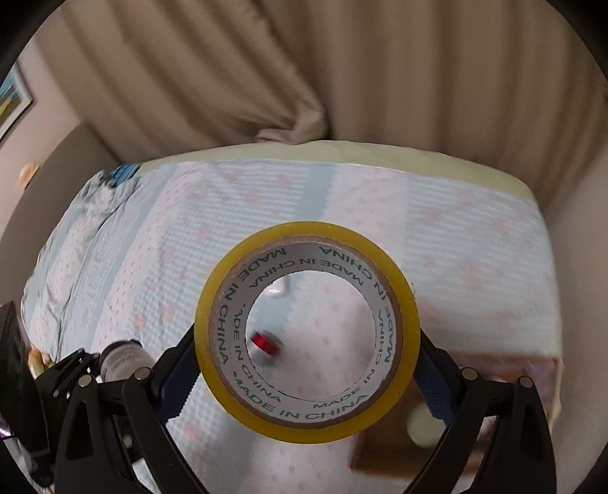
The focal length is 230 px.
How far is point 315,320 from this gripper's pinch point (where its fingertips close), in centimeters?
26.5

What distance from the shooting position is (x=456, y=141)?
1.688 ft

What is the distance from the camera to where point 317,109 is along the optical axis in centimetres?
52.8

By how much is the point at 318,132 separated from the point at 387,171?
241mm

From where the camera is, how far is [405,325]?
0.085 meters

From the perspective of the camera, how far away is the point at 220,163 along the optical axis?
63.4 centimetres

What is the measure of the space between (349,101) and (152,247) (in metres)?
0.662

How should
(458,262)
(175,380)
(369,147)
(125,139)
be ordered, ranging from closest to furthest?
(175,380) < (458,262) < (369,147) < (125,139)

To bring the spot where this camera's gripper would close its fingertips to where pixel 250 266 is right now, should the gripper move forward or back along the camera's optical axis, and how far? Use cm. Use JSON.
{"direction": "back", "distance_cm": 3.1}

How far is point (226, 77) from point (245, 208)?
383 millimetres

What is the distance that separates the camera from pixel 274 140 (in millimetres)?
658

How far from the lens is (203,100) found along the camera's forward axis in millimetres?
560

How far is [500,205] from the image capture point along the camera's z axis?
39.0 centimetres

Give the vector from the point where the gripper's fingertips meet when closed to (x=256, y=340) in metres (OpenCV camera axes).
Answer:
(-0.078, 0.097, 0.220)

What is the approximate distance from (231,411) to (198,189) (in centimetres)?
65.4

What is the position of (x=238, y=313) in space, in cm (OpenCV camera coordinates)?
(-3.0, 2.6, 10.0)

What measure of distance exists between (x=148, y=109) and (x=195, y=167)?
1.084 ft

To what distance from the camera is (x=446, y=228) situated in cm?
40.2

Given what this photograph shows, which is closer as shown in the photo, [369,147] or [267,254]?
[267,254]

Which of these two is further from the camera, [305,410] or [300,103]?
[300,103]

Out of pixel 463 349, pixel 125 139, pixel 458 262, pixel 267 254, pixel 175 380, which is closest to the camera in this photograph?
pixel 175 380

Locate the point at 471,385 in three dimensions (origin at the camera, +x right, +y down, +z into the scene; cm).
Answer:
(5.9, 4.5, 5.6)

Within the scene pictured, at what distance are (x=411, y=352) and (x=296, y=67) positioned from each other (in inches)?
23.18

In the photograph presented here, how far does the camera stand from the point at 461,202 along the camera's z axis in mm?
418

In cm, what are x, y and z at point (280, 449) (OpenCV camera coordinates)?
(-3.9, 31.5, 28.2)

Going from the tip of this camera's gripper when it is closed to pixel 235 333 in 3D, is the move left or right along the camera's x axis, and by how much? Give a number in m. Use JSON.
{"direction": "left", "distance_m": 0.032}

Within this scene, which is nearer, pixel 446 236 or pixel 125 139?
pixel 446 236
